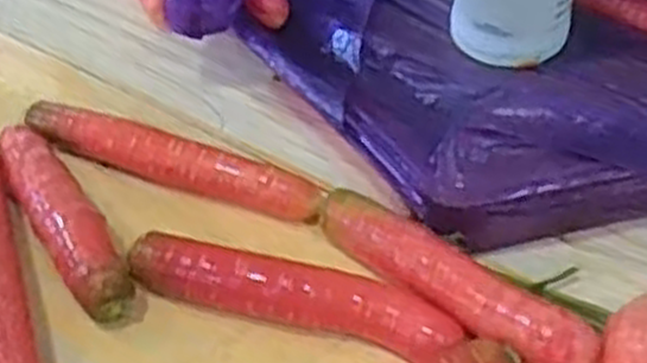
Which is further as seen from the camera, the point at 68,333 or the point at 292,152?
the point at 292,152

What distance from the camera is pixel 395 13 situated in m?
0.719

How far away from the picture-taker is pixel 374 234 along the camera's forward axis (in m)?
0.607

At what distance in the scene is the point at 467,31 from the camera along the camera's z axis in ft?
2.220

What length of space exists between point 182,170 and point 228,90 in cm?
11.9

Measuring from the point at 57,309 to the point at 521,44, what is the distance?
362mm

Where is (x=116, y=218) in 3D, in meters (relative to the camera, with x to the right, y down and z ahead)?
(-0.148, 0.027, 0.668)

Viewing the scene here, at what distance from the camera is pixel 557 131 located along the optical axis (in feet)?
2.012

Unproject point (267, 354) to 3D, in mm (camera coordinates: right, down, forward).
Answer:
(-33, 102, 550)

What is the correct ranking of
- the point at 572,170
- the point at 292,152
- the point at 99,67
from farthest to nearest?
1. the point at 99,67
2. the point at 292,152
3. the point at 572,170

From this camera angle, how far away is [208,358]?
0.552m

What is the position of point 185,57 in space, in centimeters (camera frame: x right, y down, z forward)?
(-11.7, -10.5, 80.3)

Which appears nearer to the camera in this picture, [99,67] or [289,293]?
[289,293]

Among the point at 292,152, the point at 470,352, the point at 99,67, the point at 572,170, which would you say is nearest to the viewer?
the point at 470,352

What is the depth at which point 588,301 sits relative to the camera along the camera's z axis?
0.594 m

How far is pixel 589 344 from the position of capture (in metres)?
0.536

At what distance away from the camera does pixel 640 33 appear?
0.709 m

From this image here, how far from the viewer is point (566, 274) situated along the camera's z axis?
61.1 cm

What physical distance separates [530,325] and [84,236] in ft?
0.937

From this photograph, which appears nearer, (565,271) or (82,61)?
(565,271)

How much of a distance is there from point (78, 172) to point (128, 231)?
0.073 metres

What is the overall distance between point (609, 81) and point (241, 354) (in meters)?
0.313

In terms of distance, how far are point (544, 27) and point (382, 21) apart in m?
0.119
